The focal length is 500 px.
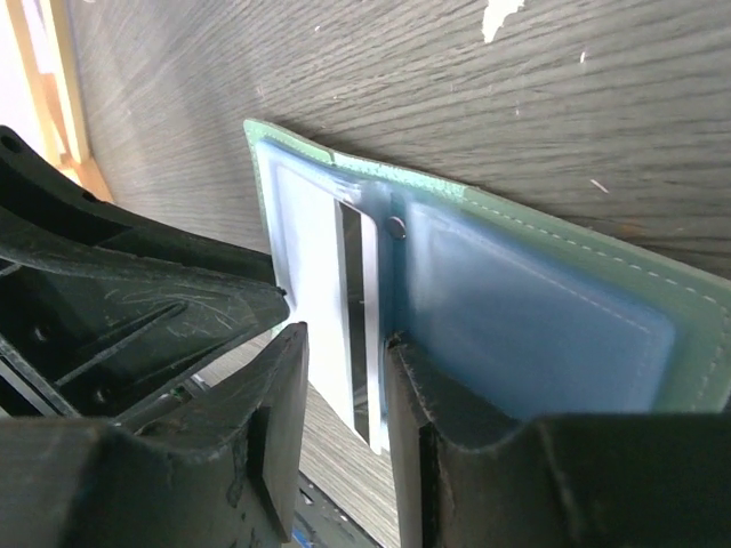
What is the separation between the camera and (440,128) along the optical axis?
11.2 cm

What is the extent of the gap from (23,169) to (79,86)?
33.1cm

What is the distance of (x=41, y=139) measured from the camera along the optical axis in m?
0.466

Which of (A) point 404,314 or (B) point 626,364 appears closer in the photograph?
(B) point 626,364

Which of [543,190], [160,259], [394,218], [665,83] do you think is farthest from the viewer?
[160,259]

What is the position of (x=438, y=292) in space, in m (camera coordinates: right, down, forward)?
(0.018, 0.005, 0.125)

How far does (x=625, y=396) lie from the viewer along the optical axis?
9.0cm

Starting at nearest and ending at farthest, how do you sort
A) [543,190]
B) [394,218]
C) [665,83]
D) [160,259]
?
[665,83]
[543,190]
[394,218]
[160,259]

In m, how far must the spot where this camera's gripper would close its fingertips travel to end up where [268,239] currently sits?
0.074

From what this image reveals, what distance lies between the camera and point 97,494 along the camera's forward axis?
32 millimetres

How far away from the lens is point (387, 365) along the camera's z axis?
0.125 metres

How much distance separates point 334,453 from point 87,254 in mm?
136

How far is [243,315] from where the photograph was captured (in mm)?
175

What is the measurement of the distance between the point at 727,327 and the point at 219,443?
0.076 meters

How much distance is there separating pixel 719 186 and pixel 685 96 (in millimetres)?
14

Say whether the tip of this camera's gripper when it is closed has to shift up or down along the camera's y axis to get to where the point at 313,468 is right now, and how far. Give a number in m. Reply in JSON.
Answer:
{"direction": "down", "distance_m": 0.082}

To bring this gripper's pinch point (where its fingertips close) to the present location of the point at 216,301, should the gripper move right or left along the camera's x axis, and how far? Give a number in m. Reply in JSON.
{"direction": "left", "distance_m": 0.045}

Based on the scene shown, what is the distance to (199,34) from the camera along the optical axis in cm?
20.3

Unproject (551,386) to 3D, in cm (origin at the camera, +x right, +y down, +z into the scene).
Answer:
(3.9, 2.4, 10.4)

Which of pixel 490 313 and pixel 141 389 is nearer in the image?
pixel 490 313

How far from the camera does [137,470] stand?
0.126 feet

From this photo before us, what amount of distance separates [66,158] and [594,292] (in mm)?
543

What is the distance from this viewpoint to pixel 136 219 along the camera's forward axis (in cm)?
18.7

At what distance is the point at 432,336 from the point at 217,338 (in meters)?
0.084

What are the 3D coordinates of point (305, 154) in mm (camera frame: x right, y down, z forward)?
(-19, -38, 157)

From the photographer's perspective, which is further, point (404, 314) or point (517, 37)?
point (404, 314)

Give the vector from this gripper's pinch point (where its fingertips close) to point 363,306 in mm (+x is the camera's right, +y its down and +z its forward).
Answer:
(6, -10, -3)
